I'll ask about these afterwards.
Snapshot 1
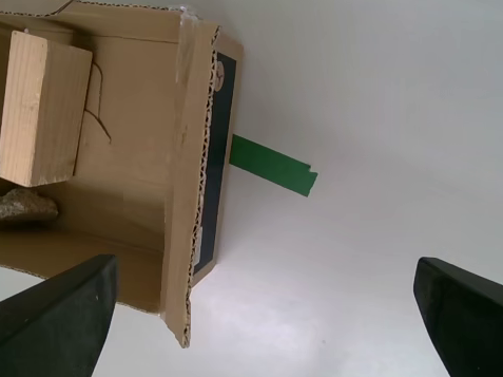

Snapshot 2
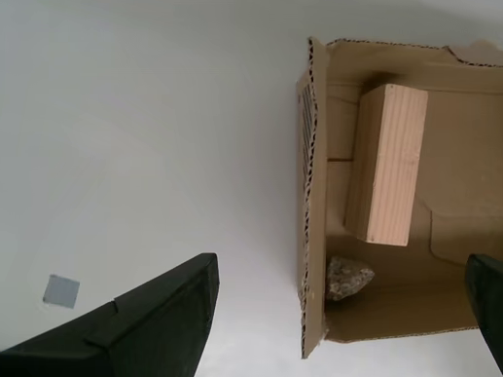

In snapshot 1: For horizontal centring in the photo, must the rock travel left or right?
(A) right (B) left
(A)
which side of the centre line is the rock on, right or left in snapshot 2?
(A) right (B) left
(A)
